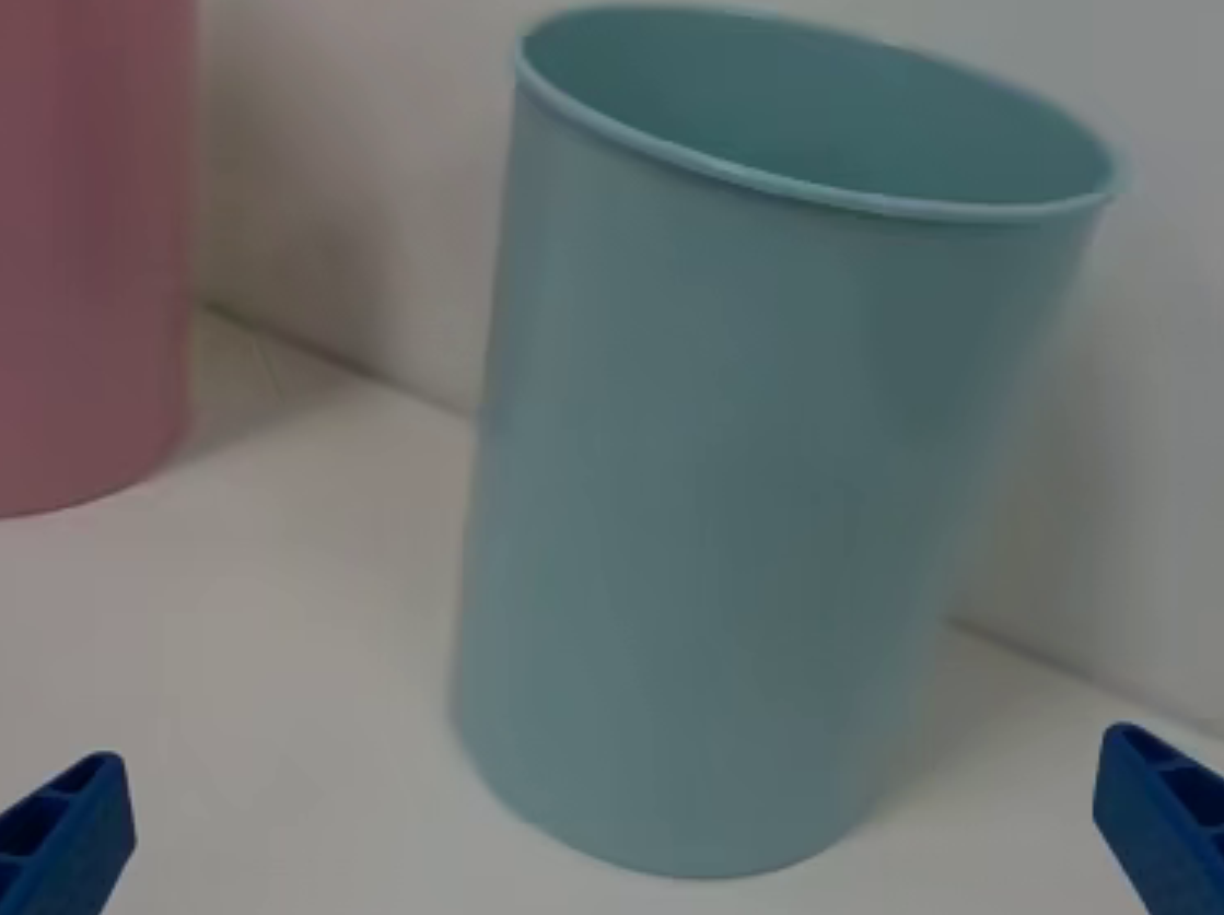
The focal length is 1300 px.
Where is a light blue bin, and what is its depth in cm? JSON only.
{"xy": [759, 490], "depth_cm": 31.5}
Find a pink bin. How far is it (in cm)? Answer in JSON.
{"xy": [4, 214], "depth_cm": 42.3}
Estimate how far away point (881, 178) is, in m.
0.422
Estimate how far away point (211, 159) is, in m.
0.612
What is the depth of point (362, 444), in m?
0.560
